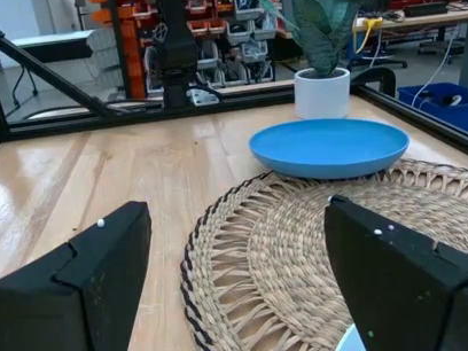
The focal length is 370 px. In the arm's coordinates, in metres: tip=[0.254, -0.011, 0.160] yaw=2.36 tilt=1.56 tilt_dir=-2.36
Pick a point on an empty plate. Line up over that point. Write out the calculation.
Empty plate: at (329, 147)
Where the gripper would land: below the image
Gap right in the image ≈ 0.151 m
Gap up in the image ≈ 0.382 m
Image right, in the arm's axes = (cos(yaw), sin(yaw)) = (cos(2.36), sin(2.36)) = (-0.710, 0.704)
Image up, in the arm's axes = (-sin(yaw), cos(yaw)) = (-0.704, -0.710)
Move = gap right * image right + gap up * image up = 0.151 * (-0.710, 0.704) + 0.382 * (-0.704, -0.710) = (-0.376, -0.165) m
New position = tip + move = (0.254, -0.011) + (-0.376, -0.165) = (-0.122, -0.176) m
Distance to move = sqrt((-0.376)^2 + (-0.165)^2) = 0.411 m
Lined up already (within 0.02 m)? 0.411 >= 0.02, so no
